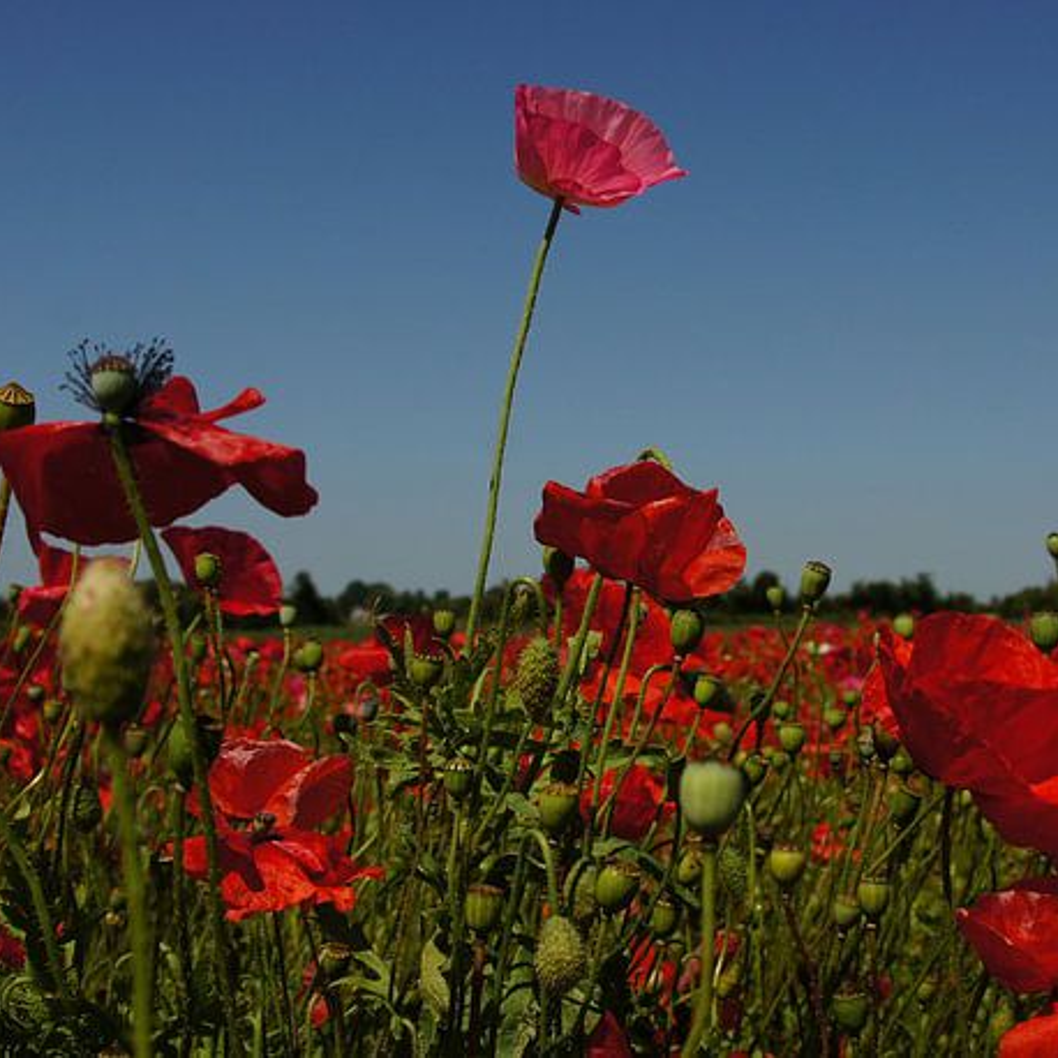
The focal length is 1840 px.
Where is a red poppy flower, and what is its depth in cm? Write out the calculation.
Pixel: (160, 467)
Edge pixels: (5, 474), (303, 453)
Size in the image = √((303 − 5)² + (474 − 453)²) = 299 px
Real size ≈ 7.3 cm
Depth = focal length × real size / size in the image = 1840 × 7.3 / 299 = 44.9 cm
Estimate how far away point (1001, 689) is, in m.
0.481
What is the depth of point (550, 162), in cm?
61.3
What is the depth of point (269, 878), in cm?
55.9
